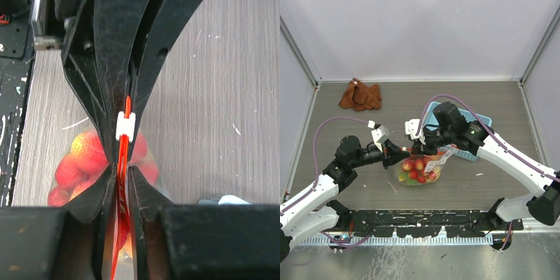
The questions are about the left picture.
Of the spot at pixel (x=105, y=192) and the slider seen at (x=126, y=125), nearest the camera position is the spot at pixel (x=105, y=192).
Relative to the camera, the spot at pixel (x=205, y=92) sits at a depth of 43.3 cm.
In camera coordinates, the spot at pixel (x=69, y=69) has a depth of 16.0 cm.
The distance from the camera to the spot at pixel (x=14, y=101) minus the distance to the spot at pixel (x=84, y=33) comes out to 24.3 cm.
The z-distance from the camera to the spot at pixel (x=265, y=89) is 45.8 cm.
